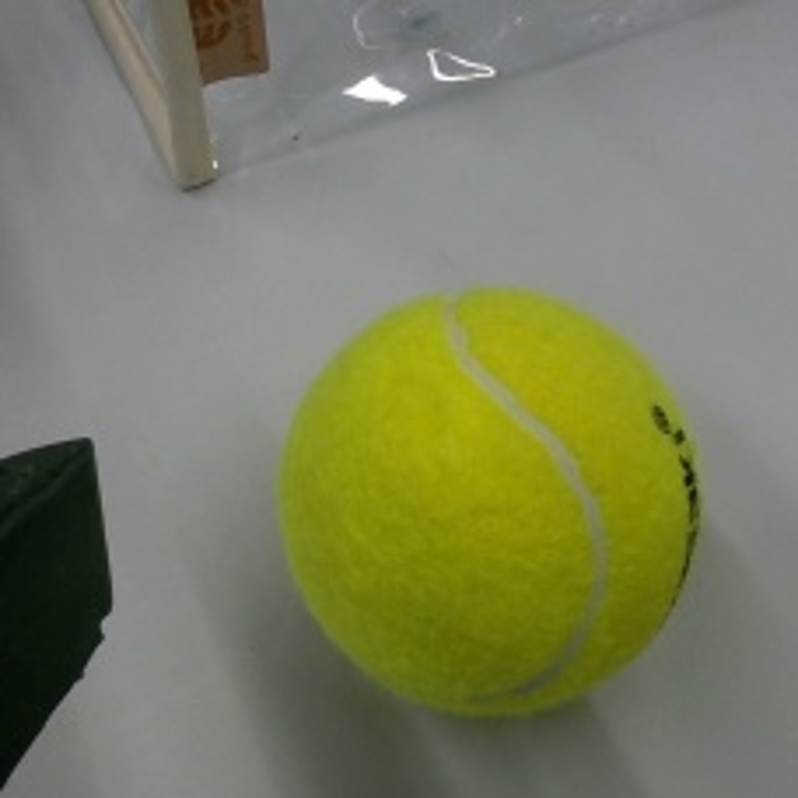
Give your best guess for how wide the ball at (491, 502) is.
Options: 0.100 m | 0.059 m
0.059 m
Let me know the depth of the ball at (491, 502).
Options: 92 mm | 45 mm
92 mm
